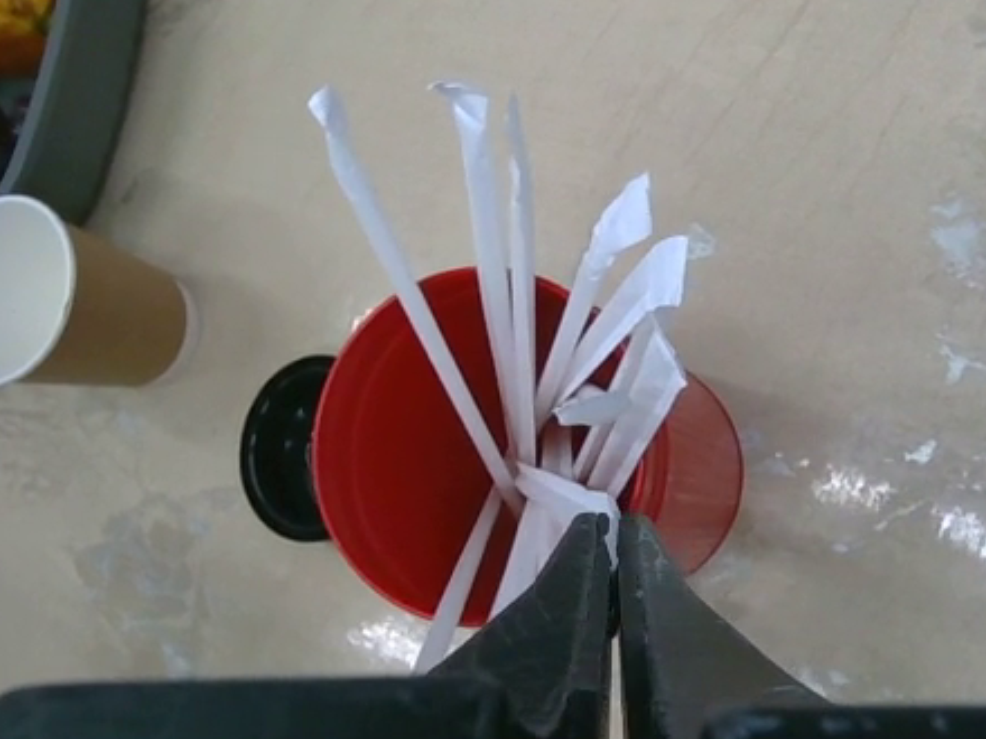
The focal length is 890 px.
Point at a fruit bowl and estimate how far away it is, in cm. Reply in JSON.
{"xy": [61, 155], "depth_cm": 46.0}
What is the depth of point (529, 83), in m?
0.430
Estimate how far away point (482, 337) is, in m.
0.283
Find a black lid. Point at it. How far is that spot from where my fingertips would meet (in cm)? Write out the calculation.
Where the fingertips would meet: pixel (616, 534), depth ~ 14.9 cm
Black lid: pixel (276, 442), depth ~ 43.4 cm
Ahead = object depth - fingertip depth = 43.4 - 14.9 = 28.5 cm
Right of the fingertips ~ -17.1 cm
Down from the fingertips ~ -1.1 cm
Distance = sqrt(ahead**2 + right**2 + down**2) = sqrt(28.5**2 + (-17.1)**2 + (-1.1)**2) = 33.3 cm
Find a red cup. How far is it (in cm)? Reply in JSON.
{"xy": [400, 480], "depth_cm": 29.2}
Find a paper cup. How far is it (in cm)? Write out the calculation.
Location: (36, 301)
Opposite edges: (60, 217), (62, 381)
Size in pixels = sqrt((62 - 60)**2 + (381 - 217)**2) = 164 px
Physical size ~ 7.4 cm
Distance from the camera = focal length * physical size / size in pixels = 890 * 7.4 / 164 = 40.2 cm
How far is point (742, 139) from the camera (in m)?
0.396
